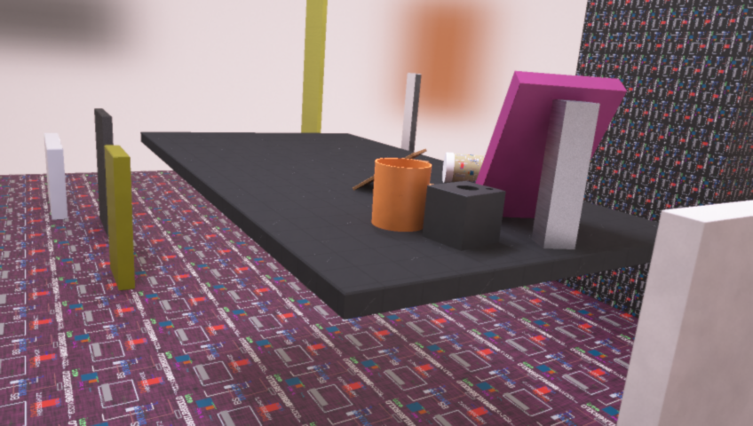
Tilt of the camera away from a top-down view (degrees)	75
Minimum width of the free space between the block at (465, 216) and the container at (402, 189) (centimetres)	2.2
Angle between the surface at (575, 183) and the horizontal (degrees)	90
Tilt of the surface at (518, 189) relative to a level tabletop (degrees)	59
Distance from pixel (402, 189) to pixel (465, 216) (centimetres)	10.4
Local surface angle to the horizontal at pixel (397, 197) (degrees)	89
